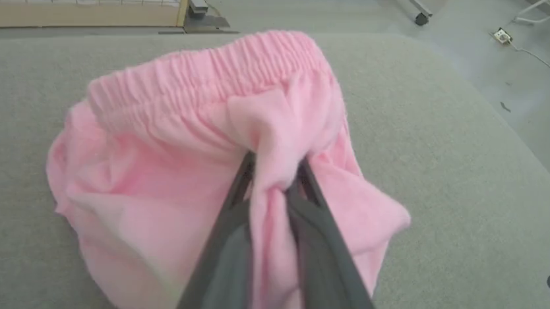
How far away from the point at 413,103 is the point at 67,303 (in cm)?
41.4

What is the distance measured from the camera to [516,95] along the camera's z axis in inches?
63.02

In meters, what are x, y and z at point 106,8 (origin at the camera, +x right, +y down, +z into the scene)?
(-0.398, -0.347, 0.721)

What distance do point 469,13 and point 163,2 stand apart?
1954 mm

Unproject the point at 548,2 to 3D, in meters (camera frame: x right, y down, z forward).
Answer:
(2.157, -1.194, 2.471)

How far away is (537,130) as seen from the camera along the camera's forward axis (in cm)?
149.6

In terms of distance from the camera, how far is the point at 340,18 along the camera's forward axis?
1.33 m

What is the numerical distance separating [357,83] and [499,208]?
215mm

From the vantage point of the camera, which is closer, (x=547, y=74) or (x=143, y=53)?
(x=143, y=53)

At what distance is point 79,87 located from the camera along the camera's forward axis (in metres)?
0.25

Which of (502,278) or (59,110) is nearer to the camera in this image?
(59,110)

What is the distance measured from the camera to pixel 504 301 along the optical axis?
0.992 ft

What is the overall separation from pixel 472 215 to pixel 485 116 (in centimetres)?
22.0

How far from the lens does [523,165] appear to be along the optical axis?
1.468 ft

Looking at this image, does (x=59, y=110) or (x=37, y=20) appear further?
(x=37, y=20)

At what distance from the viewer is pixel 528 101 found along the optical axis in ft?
5.33

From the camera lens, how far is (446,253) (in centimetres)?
29.9
